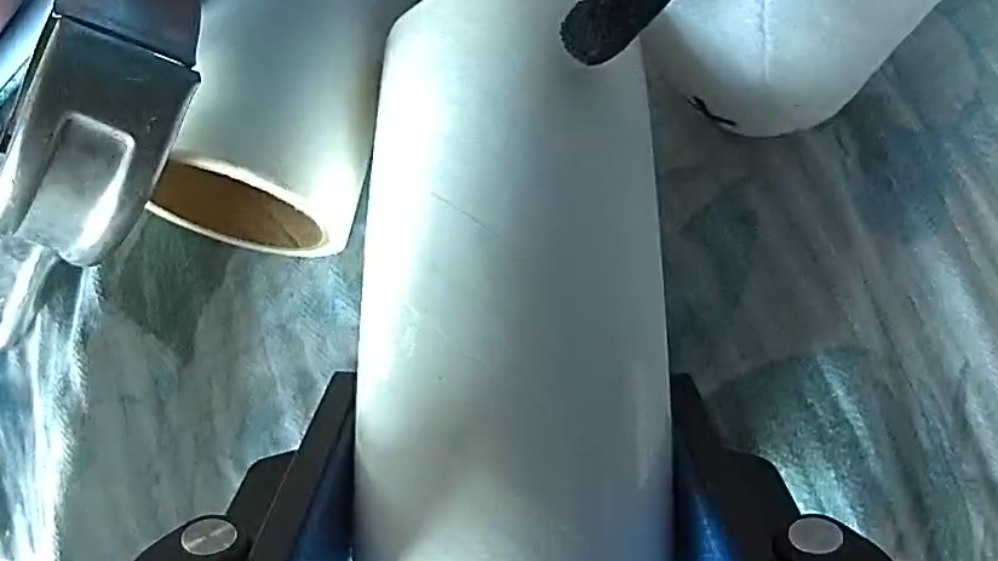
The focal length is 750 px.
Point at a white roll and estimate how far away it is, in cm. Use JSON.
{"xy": [511, 444], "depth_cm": 8.2}
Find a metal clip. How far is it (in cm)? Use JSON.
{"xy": [87, 138], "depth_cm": 8.2}
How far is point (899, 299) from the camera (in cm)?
12.7
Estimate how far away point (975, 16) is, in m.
0.150
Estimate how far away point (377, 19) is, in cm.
11.9
